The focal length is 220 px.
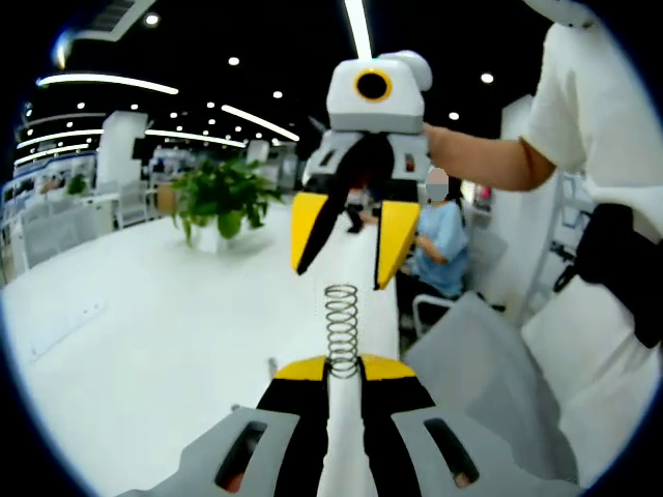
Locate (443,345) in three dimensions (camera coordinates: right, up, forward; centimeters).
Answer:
(15.2, -13.3, 27.2)

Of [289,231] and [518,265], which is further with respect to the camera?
[518,265]

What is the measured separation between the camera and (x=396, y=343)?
371mm

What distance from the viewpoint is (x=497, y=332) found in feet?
0.670

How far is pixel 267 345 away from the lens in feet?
1.053

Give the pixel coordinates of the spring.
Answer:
(341,329)

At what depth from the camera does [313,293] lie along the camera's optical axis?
50.4 cm

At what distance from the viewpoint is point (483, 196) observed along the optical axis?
236.8cm

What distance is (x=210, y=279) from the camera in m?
0.473

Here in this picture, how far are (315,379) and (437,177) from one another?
13.6 centimetres

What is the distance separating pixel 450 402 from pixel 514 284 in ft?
6.918

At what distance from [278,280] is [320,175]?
43.8 centimetres

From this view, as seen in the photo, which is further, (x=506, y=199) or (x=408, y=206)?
(x=506, y=199)

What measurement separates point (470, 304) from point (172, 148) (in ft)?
22.341

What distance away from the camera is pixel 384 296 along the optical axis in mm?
538

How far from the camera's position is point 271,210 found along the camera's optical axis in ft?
4.606

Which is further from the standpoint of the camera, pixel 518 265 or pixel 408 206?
pixel 518 265

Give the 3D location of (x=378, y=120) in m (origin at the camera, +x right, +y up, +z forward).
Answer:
(0.031, 0.105, 0.149)
